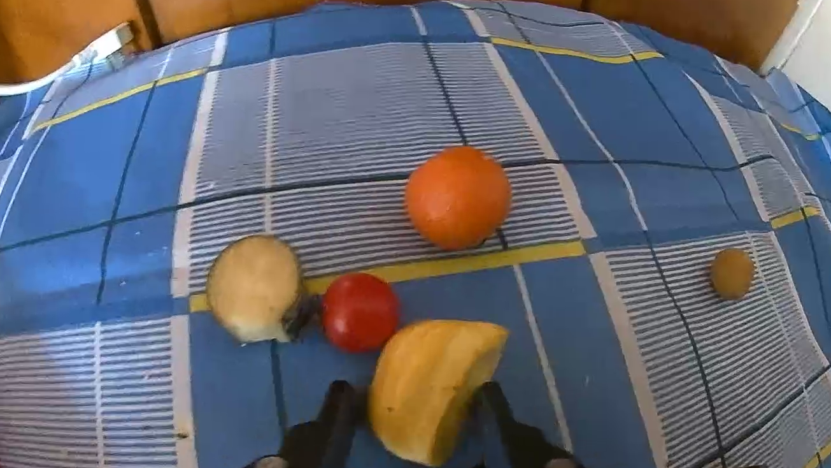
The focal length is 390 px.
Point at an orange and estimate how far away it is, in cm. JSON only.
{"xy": [456, 194], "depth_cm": 12.5}
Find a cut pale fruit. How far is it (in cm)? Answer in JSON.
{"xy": [432, 366], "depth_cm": 10.5}
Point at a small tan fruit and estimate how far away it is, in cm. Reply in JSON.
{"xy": [733, 266], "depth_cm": 14.3}
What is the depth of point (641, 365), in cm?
13.7
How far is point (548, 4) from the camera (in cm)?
27.0
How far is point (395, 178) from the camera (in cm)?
16.2
